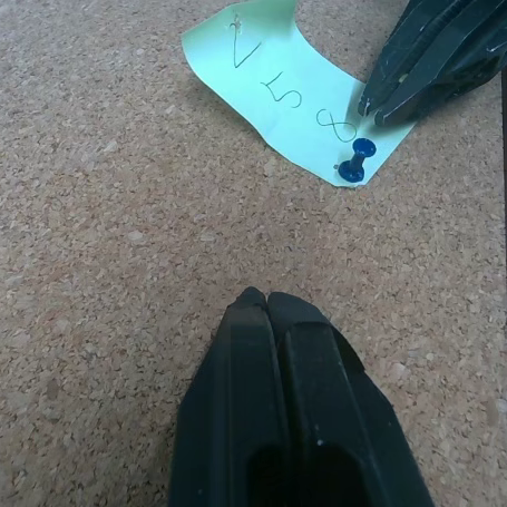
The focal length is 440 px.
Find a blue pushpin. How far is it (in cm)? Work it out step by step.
Pixel: (350, 169)
Edge pixels: (347, 179), (367, 139)
Span in pixels = √((367 − 347)² + (179 − 139)²) = 45 px
Real span ≈ 1.3 cm
Distance = focal length × real span / span in pixels = 440 × 1.3 / 45 = 12.7 cm
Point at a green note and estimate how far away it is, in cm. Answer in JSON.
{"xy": [249, 52], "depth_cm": 14.8}
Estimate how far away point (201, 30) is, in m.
0.137
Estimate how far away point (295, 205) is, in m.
0.126
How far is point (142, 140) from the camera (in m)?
0.137
